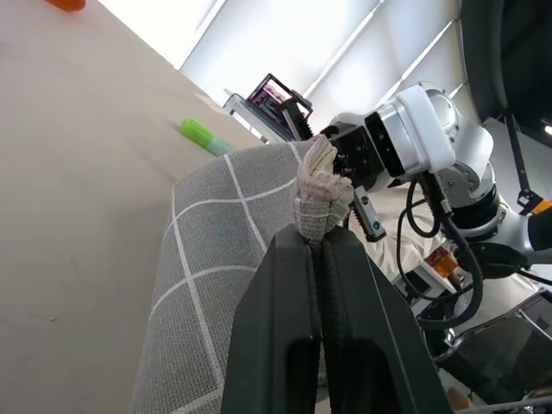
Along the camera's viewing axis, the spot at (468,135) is 27.3 cm out.
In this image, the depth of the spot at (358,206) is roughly 22.2 cm.
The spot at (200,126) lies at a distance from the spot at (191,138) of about 2.2 cm.
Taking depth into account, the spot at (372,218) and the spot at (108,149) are 19.5 cm apart.
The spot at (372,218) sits 22.4 cm from the camera.
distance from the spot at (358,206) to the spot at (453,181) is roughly 12.3 cm
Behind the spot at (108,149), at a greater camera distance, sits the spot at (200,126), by 16.6 cm.
